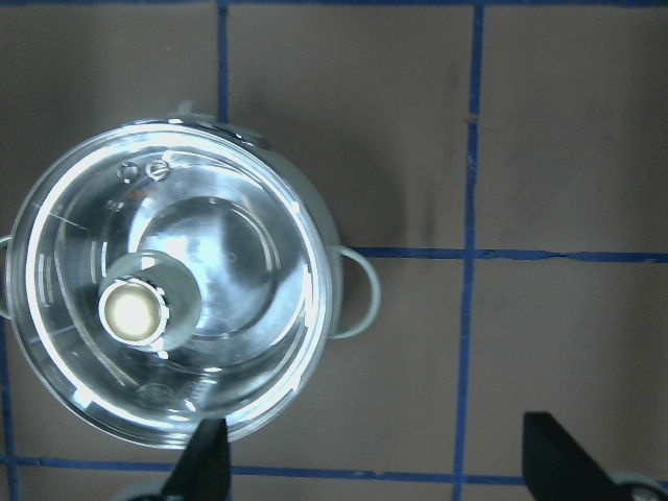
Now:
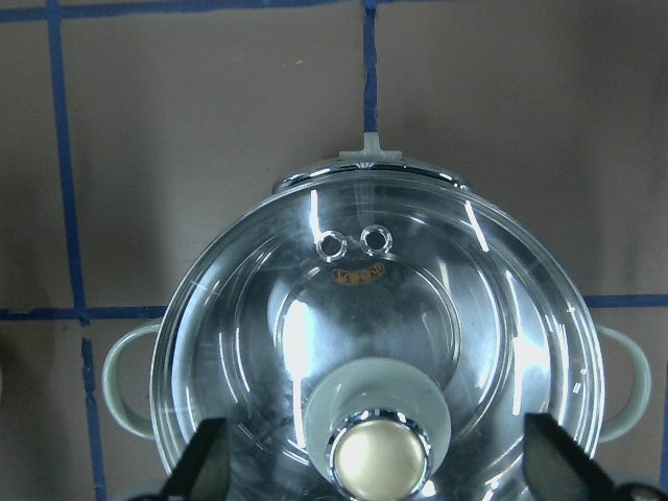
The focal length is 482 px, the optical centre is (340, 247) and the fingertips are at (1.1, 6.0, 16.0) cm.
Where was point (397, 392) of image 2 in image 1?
[162, 274]
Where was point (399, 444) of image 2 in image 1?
[149, 304]
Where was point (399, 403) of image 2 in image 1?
[161, 280]
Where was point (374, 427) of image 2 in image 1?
[137, 289]
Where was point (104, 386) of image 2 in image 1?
out of view
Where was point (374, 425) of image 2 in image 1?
[138, 287]
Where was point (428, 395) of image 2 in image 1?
[184, 279]
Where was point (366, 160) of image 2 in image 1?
[179, 118]
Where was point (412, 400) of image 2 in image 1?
[171, 280]
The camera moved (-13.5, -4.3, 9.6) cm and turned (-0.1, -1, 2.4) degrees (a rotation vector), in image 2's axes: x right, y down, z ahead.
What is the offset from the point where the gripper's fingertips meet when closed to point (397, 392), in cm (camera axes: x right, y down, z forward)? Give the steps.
In image 1: (162, 274)
Lens distortion: small
Corrected for the turn = (162, 274) rotated by (0.1, 1, -2.4) degrees = (173, 280)
Shift in x = 173 - 397 = -224 px
Pixels from centre = 173 - 340 = -167 px
Depth = (focal length * move right - pixels from centre * move ahead) / shift = (482 * (-13.5) - (-167) * 9.6) / (-224) = (-6507 - (-1603.2)) / (-224) = -4903.8 / (-224) = 21.9 cm
Right of the camera = (x - centre x) * depth / focal length = (397 - 340) * 21.9 / 482 = 2.6 cm
Down from the camera = (y - centre y) * depth / focal length = (392 - 247) * 21.9 / 482 = 6.6 cm
Offset = (right, down, depth) - fingertips = (2.6, 6.6, 21.9) - (1.1, 6.0, 16.0) = (1.5, 0.6, 5.9) cm
Between the fingers? no
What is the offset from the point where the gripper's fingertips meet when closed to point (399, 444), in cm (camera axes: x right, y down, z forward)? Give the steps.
In image 1: (149, 304)
Lens distortion: small
Corrected for the turn = (149, 304) rotated by (0.1, 1, -2.4) degrees = (161, 310)
Shift in x = 161 - 399 = -238 px
Pixels from centre = 161 - 340 = -179 px
Depth = (focal length * move right - pixels from centre * move ahead) / shift = (482 * (-13.5) - (-179) * 9.6) / (-238) = (-6507 - (-1718.4)) / (-238) = -4788.6 / (-238) = 20.1 cm
Right of the camera = (x - centre x) * depth / focal length = (399 - 340) * 20.1 / 482 = 2.5 cm
Down from the camera = (y - centre y) * depth / focal length = (444 - 247) * 20.1 / 482 = 8.2 cm
Offset = (right, down, depth) - fingertips = (2.5, 8.2, 20.1) - (1.1, 6.0, 16.0) = (1.4, 2.2, 4.1) cm
Between the fingers? no
